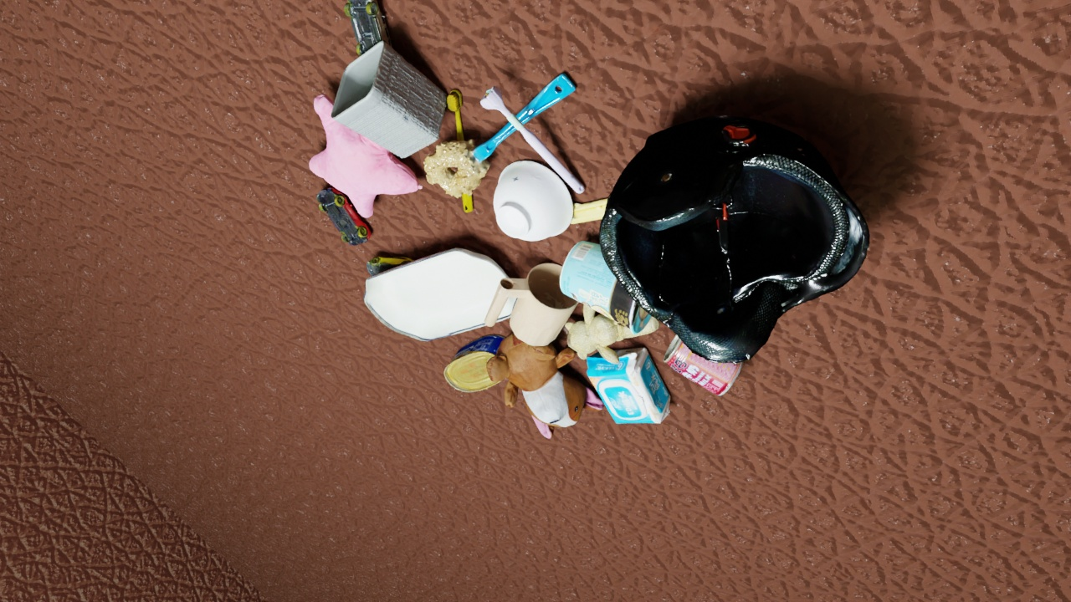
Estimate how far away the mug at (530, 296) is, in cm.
113.1
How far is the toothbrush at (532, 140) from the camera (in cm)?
96.5
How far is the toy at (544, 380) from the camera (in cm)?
123.9
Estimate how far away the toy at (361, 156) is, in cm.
111.0
